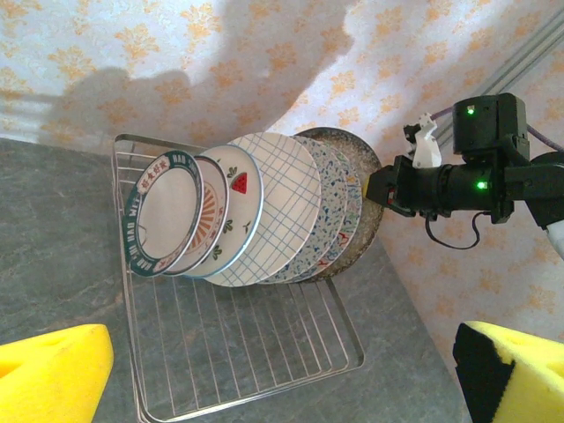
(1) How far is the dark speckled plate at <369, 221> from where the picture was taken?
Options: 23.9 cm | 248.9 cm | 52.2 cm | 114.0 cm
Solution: 52.2 cm
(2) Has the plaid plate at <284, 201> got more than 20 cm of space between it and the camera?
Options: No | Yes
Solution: Yes
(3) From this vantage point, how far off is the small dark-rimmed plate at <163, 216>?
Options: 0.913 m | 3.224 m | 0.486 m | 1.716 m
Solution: 0.486 m
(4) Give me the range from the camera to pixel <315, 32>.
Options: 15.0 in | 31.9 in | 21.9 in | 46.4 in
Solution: 21.9 in
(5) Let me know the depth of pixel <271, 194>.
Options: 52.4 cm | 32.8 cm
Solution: 52.4 cm
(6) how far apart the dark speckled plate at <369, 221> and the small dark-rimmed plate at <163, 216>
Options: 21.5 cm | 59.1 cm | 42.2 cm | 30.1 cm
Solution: 30.1 cm
